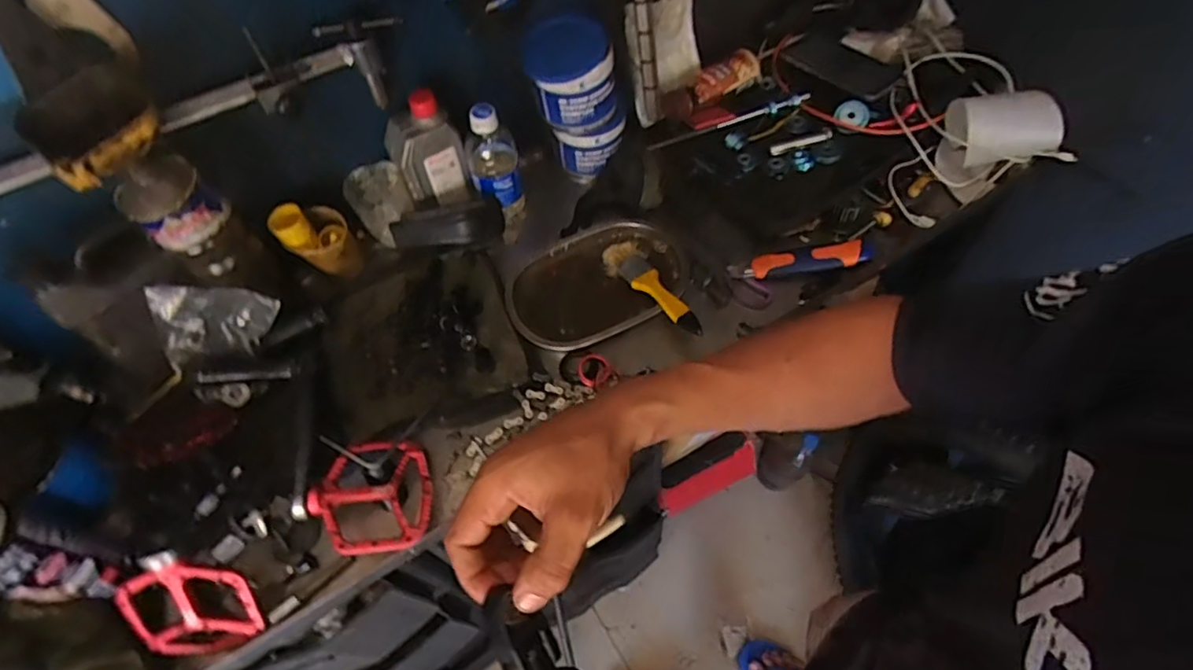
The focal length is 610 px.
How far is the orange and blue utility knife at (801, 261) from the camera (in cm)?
72.6
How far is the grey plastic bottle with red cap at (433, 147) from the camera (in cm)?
73.9
